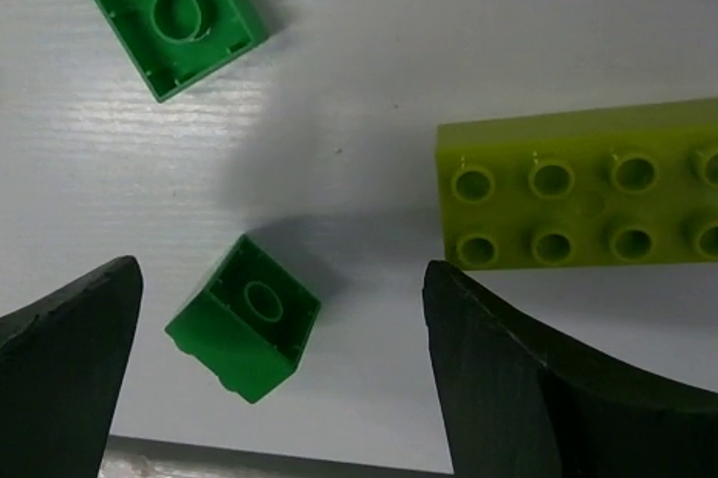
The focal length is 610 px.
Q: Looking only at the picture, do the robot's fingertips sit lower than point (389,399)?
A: no
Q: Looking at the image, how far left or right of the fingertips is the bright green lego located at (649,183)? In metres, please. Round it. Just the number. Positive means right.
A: +0.08
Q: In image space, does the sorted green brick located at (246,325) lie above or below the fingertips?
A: below
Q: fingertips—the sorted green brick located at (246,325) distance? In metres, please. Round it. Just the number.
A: 0.02
